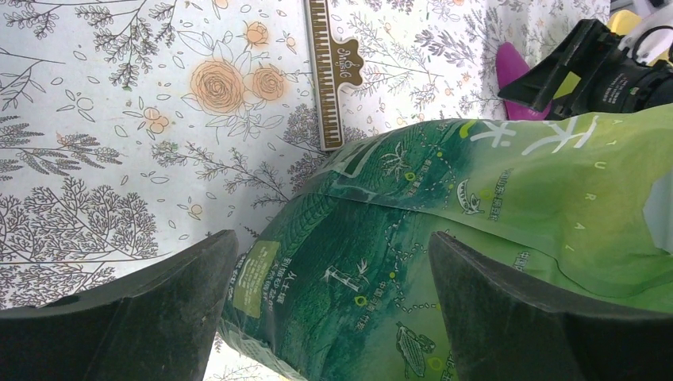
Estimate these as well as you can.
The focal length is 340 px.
distance from camera to pixel (452, 55)?

~405mm

How far does pixel (452, 55) sit from pixel (409, 180)?

~290mm

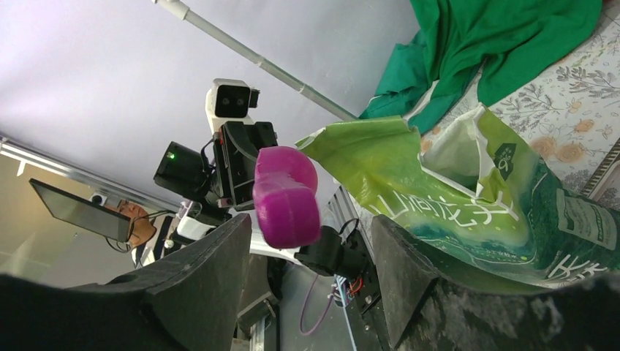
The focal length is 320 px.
distance from camera to pixel (462, 232)?

~306mm

How far does pixel (462, 232) sit from pixel (168, 197)?

~797mm

